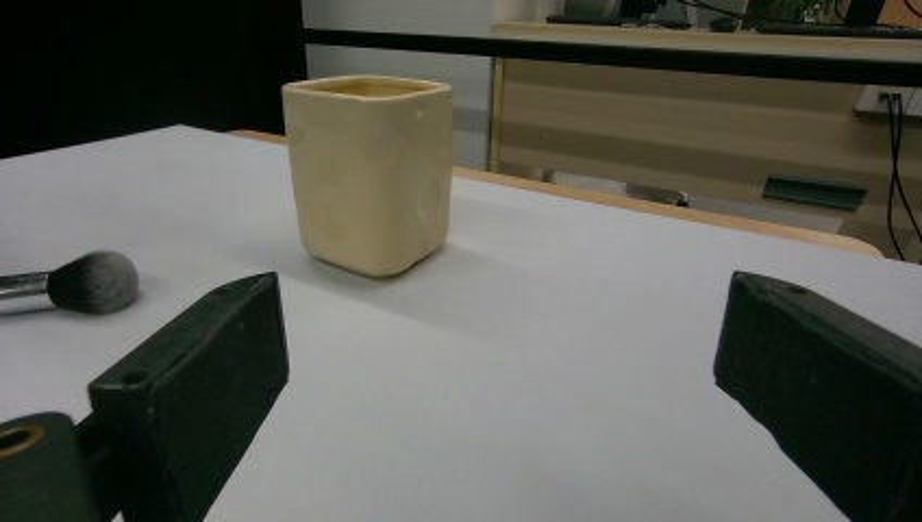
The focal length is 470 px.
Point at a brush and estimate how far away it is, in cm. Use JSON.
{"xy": [94, 286], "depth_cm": 24.6}
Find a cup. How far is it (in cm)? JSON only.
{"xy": [372, 177], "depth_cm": 25.5}
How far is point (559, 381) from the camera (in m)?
0.218
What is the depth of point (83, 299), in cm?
24.5
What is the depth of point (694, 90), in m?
1.240
